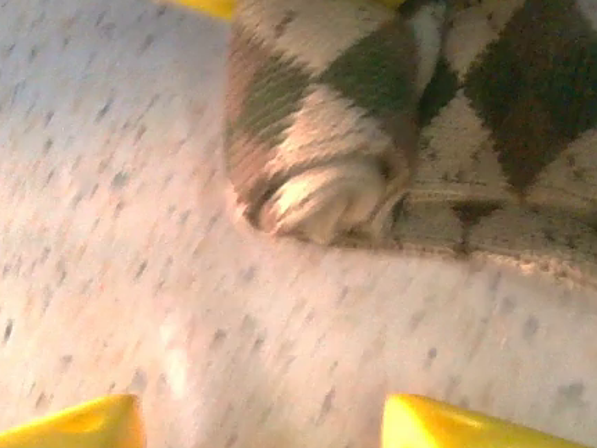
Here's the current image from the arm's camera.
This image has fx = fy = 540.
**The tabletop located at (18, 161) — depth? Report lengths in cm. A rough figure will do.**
14cm

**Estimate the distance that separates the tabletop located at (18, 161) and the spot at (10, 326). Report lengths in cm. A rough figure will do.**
4cm

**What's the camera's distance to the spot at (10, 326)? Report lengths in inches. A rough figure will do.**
5in

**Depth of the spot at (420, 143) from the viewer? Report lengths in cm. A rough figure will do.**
10cm

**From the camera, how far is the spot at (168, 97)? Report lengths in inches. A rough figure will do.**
5in

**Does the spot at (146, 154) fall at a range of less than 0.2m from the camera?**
yes

